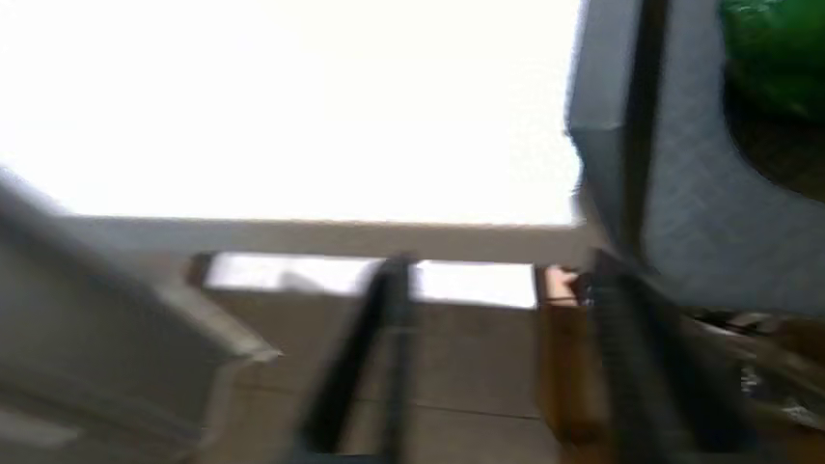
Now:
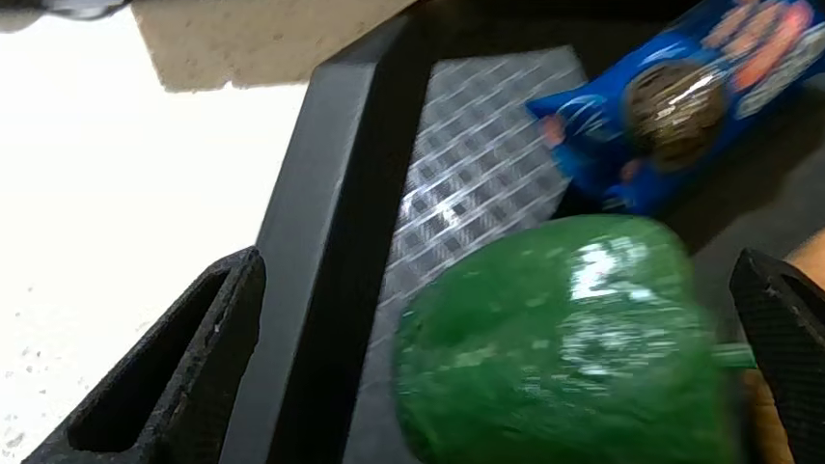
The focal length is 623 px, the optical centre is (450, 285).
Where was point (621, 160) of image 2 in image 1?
out of view
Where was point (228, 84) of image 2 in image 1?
out of view
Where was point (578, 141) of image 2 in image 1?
out of view
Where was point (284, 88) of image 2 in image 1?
out of view
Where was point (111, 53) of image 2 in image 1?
out of view
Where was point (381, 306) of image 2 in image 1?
[667, 29]
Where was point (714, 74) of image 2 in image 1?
out of view
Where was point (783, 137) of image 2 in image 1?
out of view
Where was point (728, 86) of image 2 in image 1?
out of view
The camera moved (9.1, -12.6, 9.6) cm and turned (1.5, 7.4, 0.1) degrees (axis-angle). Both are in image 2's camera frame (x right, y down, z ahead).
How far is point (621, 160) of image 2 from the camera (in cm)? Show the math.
Same point in image 1: out of view, so can't triangulate
Estimated depth ≈ 20.1 cm
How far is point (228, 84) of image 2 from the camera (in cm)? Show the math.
Same point in image 1: out of view, so can't triangulate
Estimated depth ≈ 29.5 cm
